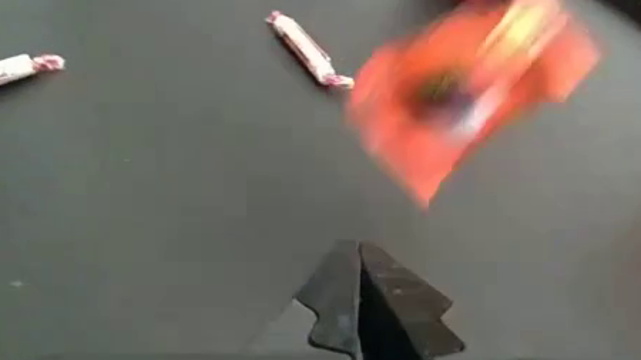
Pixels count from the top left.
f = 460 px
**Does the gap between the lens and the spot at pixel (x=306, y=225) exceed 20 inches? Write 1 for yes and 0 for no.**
0

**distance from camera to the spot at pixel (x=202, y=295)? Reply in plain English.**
It's 8.6 inches away.

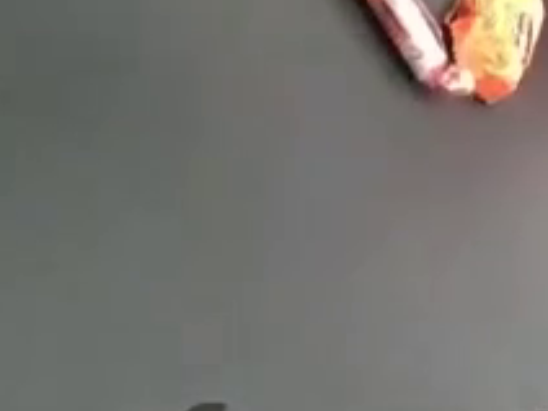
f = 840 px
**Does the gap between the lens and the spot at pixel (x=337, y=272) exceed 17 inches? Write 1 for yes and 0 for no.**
0

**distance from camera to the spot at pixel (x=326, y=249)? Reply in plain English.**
It's 10.0 inches away.

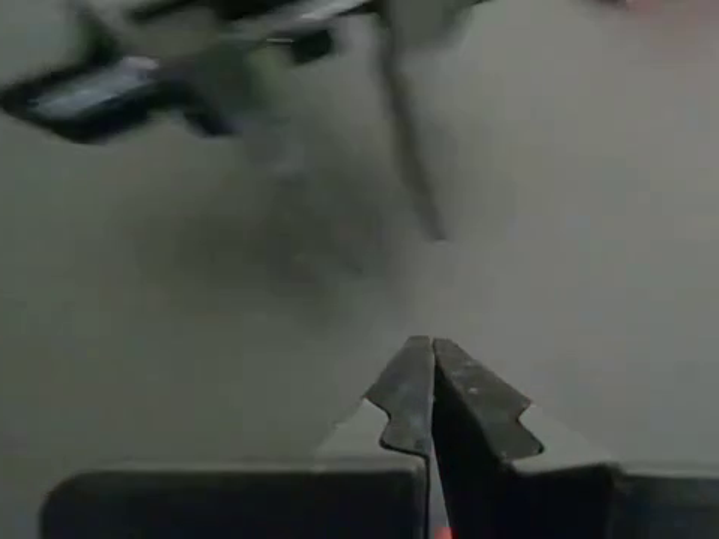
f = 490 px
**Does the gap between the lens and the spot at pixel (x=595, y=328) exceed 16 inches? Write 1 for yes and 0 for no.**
0

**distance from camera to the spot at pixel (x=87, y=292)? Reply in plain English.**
It's 8.1 inches away.

